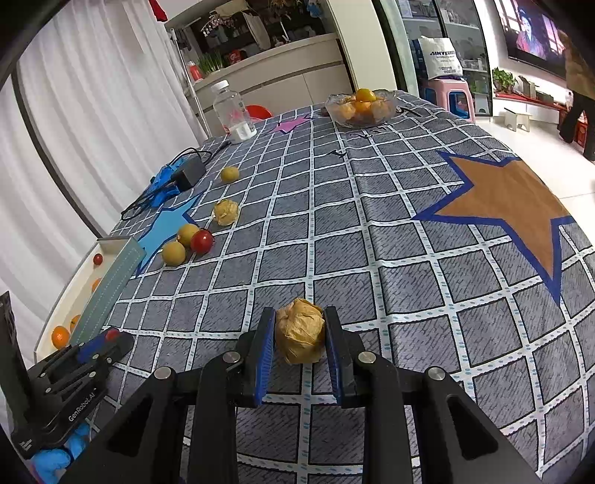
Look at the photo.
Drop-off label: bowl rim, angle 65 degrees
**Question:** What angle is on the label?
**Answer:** 65 degrees

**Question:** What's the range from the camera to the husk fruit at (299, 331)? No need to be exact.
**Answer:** 101 mm

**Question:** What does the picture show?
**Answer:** A robot gripper works over a table with a dark checked cloth, scattered small fruits, star shapes, a bottle and a clear bowl.

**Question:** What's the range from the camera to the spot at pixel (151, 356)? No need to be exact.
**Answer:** 149 mm

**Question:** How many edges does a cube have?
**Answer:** A cube has 12 edges.

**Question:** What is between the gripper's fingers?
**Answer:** A crumpled golden-brown ball

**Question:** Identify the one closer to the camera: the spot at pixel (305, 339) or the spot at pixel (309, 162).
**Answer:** the spot at pixel (305, 339)

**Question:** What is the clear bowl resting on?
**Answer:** The cloth-covered table

